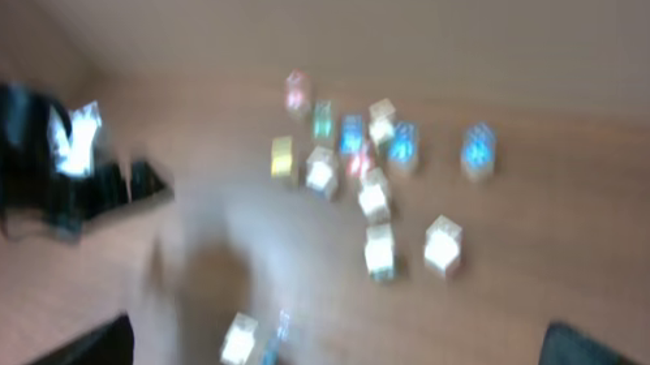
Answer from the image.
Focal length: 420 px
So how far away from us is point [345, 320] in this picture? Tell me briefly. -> It's roughly 0.475 m from the lens.
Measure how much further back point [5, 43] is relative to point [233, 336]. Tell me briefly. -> Looks like 0.353 m.
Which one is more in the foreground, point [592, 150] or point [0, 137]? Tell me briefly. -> I'd say point [0, 137].
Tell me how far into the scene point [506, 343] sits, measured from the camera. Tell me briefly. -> About 0.414 m from the camera.
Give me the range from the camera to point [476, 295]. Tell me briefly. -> About 0.448 m.
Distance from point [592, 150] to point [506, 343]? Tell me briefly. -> Roughly 0.260 m.
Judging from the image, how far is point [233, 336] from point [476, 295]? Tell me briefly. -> About 0.270 m apart.
